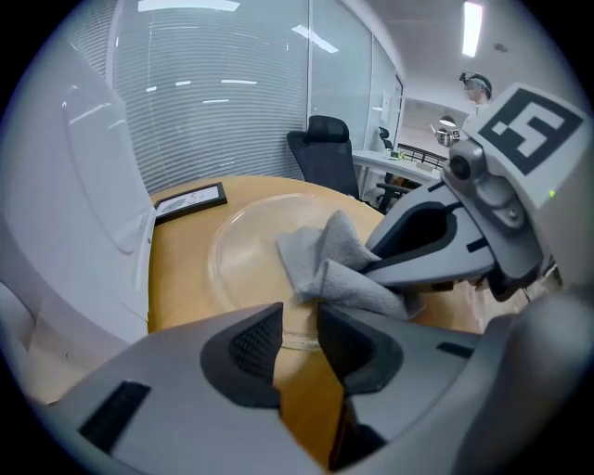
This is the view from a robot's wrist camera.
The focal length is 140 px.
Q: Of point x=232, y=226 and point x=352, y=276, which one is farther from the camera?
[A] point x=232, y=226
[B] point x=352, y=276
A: A
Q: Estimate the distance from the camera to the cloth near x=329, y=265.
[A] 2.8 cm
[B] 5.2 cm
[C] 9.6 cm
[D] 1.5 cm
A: C
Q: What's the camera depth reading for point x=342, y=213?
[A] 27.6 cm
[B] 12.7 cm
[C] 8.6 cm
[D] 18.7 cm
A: B
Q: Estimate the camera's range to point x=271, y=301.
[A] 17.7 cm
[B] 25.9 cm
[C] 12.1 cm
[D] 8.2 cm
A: C
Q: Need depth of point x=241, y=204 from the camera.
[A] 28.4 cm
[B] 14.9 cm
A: A
